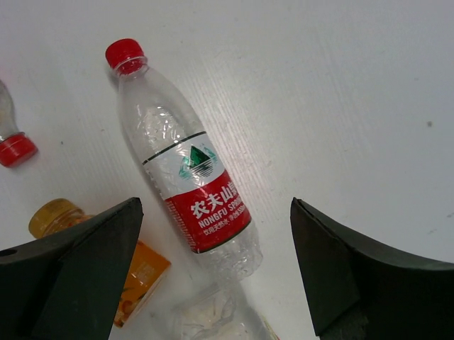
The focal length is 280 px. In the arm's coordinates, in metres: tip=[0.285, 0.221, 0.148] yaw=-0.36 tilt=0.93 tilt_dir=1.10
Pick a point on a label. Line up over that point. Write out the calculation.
Label: at (188, 173)
Going straight down, the gripper lands at: (205, 197)
Gap right in the picture ≈ -0.014 m
Gap up in the picture ≈ 0.019 m
Picture right, in the arm's axes = (cos(yaw), sin(yaw)) = (cos(-0.36), sin(-0.36)) = (0.936, -0.352)
Picture up, in the arm's axes = (-sin(yaw), cos(yaw)) = (0.352, 0.936)
Move = gap right × picture right + gap up × picture up = -0.014 × (0.936, -0.352) + 0.019 × (0.352, 0.936) = (-0.006, 0.023) m
New position = tip + move = (0.285, 0.221) + (-0.006, 0.023) = (0.279, 0.244) m
Length of the move = √((-0.006)² + 0.023²) = 0.024 m
Lined up already (within 0.02 m)? 0.024 ≥ 0.02, so no
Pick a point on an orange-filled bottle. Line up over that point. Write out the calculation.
Orange-filled bottle: at (60, 214)
Going straight down, the gripper lands at: (205, 197)
Gap right in the picture ≈ -0.120 m
Gap up in the picture ≈ -0.016 m
Picture right, in the arm's axes = (cos(yaw), sin(yaw)) = (cos(-0.36), sin(-0.36)) = (0.936, -0.352)
Picture up, in the arm's axes = (-sin(yaw), cos(yaw)) = (0.352, 0.936)
Move = gap right × picture right + gap up × picture up = -0.120 × (0.936, -0.352) + (-0.016) × (0.352, 0.936) = (-0.118, 0.027) m
New position = tip + move = (0.285, 0.221) + (-0.118, 0.027) = (0.167, 0.248) m
Length of the move = √((-0.118)² + 0.027²) = 0.121 m
Lined up already (within 0.02 m)? 0.121 ≥ 0.02, so no
